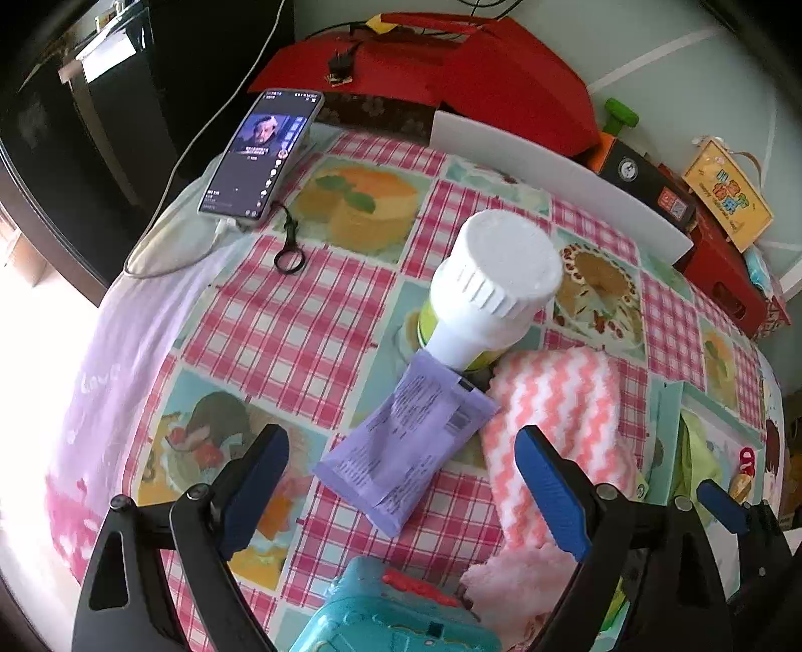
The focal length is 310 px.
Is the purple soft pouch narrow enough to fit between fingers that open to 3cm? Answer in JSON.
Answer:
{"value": false}
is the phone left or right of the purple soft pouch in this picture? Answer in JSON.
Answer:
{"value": "left"}
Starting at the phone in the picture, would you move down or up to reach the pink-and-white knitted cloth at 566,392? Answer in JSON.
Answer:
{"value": "down"}
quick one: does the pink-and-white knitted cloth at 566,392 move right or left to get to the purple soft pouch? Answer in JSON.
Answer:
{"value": "left"}
